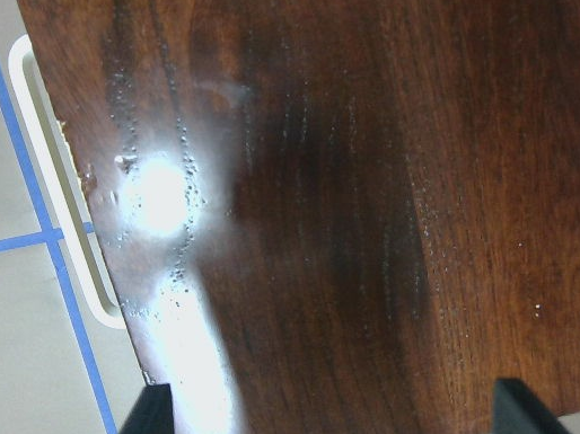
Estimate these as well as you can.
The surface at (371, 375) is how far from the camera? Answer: About 0.262 m from the camera.
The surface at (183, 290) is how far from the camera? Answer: About 0.248 m from the camera.
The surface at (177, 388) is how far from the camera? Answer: About 0.260 m from the camera.
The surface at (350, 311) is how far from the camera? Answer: About 0.253 m from the camera.
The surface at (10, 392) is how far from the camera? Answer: About 0.492 m from the camera.
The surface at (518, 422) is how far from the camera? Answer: About 0.130 m from the camera.
